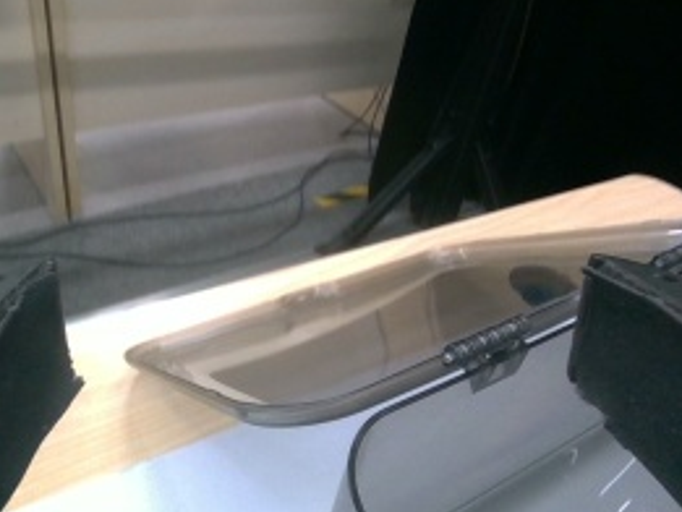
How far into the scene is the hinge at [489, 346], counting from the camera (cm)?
16 cm.
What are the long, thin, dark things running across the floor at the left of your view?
They are cables lying on the floor.
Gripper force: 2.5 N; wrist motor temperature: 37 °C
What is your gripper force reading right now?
2.5 N
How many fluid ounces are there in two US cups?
There are 16 US fluid ounces in two US cups.
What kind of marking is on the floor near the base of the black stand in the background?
Yellow and black tape
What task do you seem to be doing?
You seem to be opening or closing the hinged lid of a clear plastic box.
